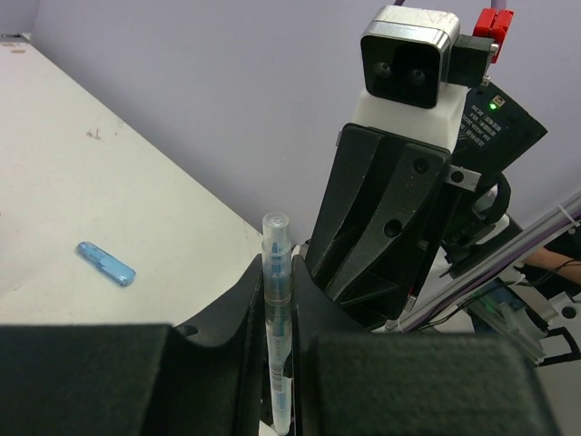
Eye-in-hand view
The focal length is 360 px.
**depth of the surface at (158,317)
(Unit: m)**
It's roughly 0.489 m from the lens.

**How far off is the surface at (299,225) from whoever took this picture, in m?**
Approximately 0.775 m.

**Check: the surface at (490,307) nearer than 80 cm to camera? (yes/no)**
no

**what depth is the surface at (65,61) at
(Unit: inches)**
About 30.0 in.

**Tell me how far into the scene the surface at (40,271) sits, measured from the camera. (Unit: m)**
It's 0.433 m away.

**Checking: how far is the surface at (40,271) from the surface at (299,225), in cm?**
Estimated: 47.3 cm.

